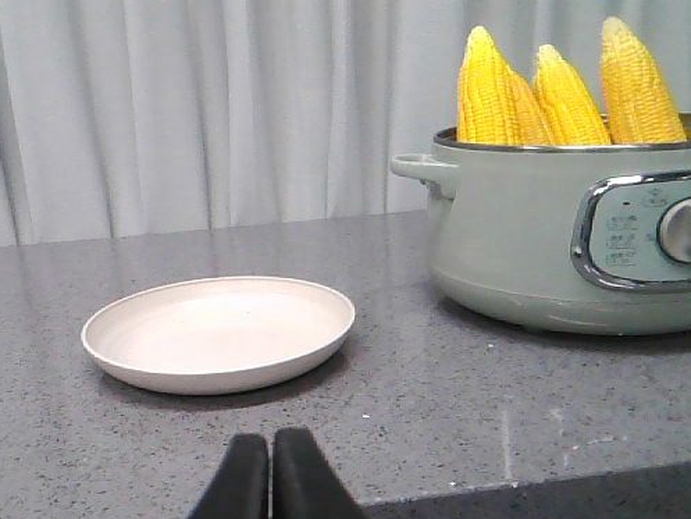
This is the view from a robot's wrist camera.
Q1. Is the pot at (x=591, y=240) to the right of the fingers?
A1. Yes

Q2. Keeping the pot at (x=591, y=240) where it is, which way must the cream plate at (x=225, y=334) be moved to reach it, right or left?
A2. Right

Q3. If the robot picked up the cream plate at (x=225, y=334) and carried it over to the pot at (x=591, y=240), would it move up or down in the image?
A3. Up

